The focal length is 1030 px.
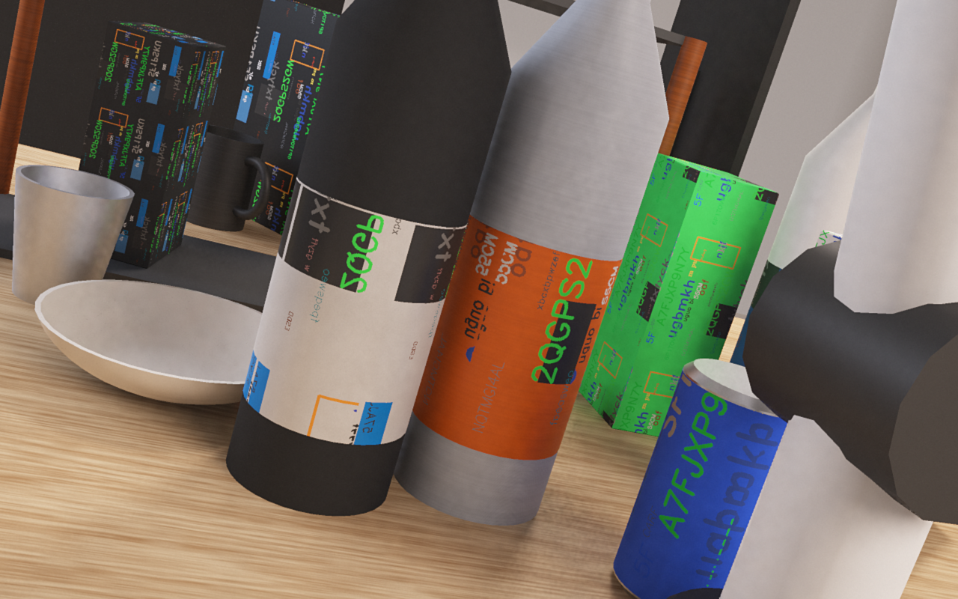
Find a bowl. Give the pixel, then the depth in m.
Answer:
(153, 338), 0.664 m

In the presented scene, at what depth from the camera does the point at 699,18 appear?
1.204 meters

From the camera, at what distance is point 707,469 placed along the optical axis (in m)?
0.495

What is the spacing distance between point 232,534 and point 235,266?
1.424 ft

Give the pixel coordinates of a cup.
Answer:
(63, 227)

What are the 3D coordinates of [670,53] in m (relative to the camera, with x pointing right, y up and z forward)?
(0.249, 0.320, 1.343)

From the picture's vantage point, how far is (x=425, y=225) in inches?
19.07

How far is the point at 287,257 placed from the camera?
0.500 m

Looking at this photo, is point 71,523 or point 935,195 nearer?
point 935,195

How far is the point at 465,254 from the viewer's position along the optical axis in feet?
1.792

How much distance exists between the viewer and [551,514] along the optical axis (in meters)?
0.596

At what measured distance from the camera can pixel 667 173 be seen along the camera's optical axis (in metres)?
0.773

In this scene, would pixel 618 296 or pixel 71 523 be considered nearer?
pixel 71 523

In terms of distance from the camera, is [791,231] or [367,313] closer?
[367,313]

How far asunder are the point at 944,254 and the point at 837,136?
1.188 ft

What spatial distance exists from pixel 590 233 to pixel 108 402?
0.279 m

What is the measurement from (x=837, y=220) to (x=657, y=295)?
0.135 metres

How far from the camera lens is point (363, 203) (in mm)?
475

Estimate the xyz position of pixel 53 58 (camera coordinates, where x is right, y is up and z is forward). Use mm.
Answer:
(-1527, 866, 3704)
